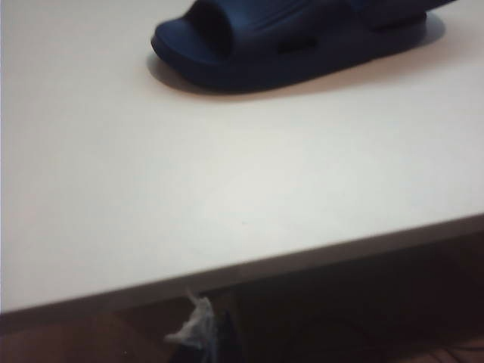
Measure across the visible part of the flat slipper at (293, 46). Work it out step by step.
Actual span ≈ 26.0 cm
Endpoints: (152, 46), (416, 46)
Apparent span = 416 - 152 = 264 px
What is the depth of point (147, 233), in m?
0.19
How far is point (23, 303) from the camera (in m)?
0.17
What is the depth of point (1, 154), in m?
0.23
